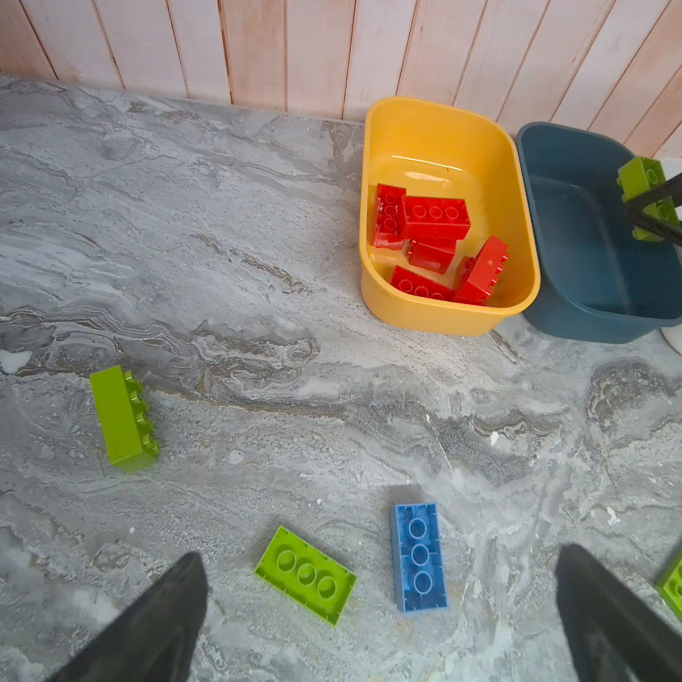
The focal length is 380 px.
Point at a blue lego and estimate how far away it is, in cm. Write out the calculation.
Location: (416, 555)
Edges: (396, 560), (442, 555)
Apparent size = sqrt((442 - 396)^2 + (560 - 555)^2) = 46 px
Actual size: about 3.3 cm
Distance = focal length * actual size / apparent size = 380 * 3.3 / 46 = 27.3 cm
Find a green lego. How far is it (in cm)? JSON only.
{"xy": [304, 572], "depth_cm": 26.0}
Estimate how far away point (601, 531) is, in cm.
32.4
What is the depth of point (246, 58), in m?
0.43
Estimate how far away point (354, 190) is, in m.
0.43
